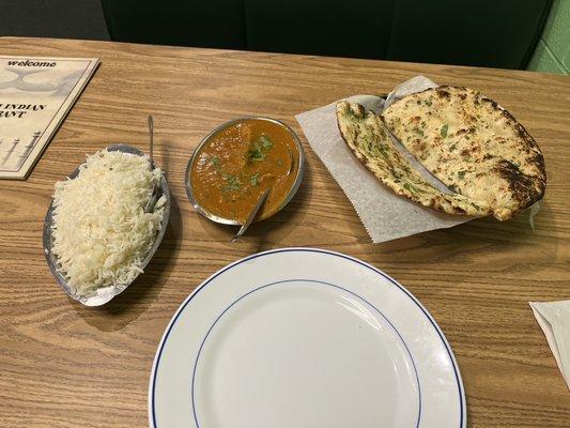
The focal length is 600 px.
- Distance of the naan bread @ 472,147 from the lens?
Options: 12.7 inches | 26.6 inches | 18.4 inches
- 26.6 inches
- distance from camera to the steamed rice in bowl @ 105,222?
Options: 45.7 inches | 23.4 inches
- 23.4 inches
- In this image, is the metal spoon @ 151,165 over 14 inches away from the camera?
Options: No | Yes
- Yes
- Find the distance between the white paper liner @ 366,185 and the camera.
Options: 15.5 inches | 25.5 inches
- 25.5 inches
